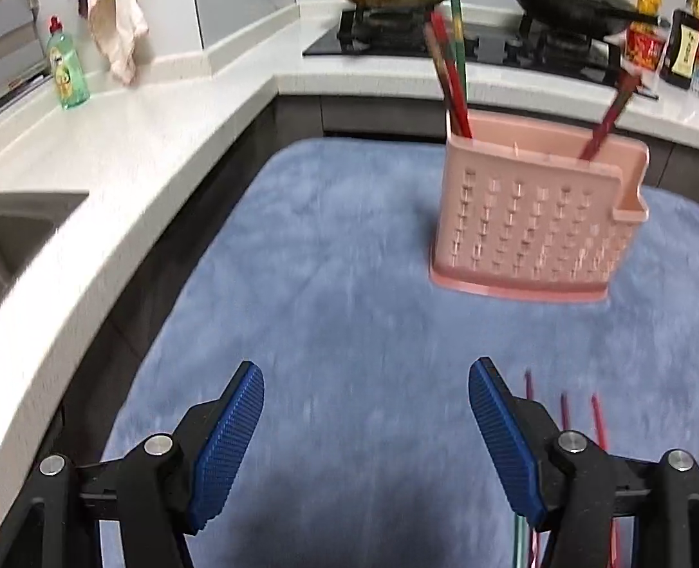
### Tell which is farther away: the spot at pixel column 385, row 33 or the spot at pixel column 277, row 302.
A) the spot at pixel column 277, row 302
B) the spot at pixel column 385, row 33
B

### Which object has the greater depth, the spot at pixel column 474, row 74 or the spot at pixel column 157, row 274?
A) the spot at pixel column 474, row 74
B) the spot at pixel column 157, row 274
A

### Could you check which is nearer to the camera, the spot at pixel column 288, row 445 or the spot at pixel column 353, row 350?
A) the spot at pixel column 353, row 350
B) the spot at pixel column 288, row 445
B

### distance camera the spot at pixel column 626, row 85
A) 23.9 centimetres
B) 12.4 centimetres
A

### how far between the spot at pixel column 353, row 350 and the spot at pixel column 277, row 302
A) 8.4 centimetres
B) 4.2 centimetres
A

